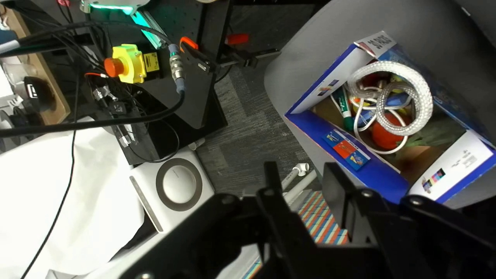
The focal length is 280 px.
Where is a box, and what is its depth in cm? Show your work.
Pixel: (446, 167)
Endpoints: (328, 68), (461, 189)
Size in pixels = √((461 - 328)² + (189 - 68)²) = 180 px
Real size ≈ 24.9 cm
Distance = focal length × real size / size in pixels = 280 × 24.9 / 180 = 38.7 cm
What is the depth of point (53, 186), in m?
1.45
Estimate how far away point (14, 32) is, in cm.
137.0
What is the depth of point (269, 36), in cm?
127.8
